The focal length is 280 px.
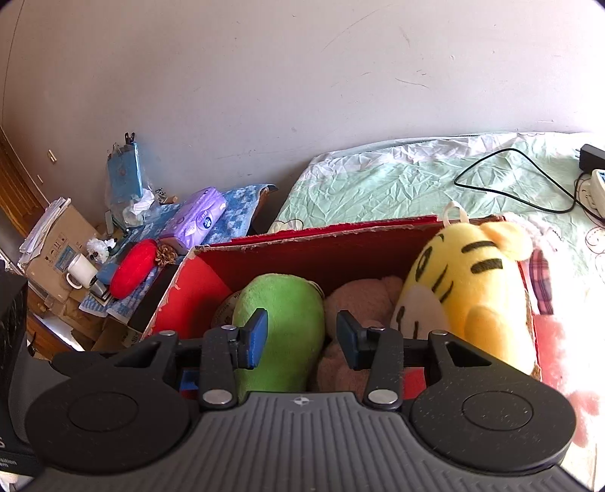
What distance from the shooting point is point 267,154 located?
685 millimetres

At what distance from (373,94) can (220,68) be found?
0.350 metres

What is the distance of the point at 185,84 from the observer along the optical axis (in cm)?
58.9

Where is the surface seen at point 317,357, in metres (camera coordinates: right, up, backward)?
(0.012, -0.086, -0.206)

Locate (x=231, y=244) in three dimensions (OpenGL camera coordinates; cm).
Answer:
(-6.9, 0.1, -26.9)

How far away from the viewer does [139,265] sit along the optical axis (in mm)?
545

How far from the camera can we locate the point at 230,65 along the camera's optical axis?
0.528 meters

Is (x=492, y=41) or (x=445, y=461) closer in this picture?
(x=445, y=461)

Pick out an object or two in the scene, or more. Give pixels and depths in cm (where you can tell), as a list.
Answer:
- pink plush (359, 295): 20.6 cm
- black cable (535, 205)
- wrinkled green sheet (397, 178): 46.1 cm
- yellow tiger plush (473, 280): 11.2 cm
- red cushion (134, 267): 53.9 cm
- open red cardboard box (303, 250): 24.0 cm

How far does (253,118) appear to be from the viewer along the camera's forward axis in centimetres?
62.0

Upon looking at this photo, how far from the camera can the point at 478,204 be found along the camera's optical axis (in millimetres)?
345

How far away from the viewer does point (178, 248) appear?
56.1 centimetres

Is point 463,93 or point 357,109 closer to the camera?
point 463,93

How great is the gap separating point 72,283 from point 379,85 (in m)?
1.045

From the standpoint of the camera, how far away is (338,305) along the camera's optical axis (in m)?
0.208

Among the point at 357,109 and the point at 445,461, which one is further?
the point at 357,109

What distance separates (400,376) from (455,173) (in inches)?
17.52

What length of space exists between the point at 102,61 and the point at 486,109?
3.428ft
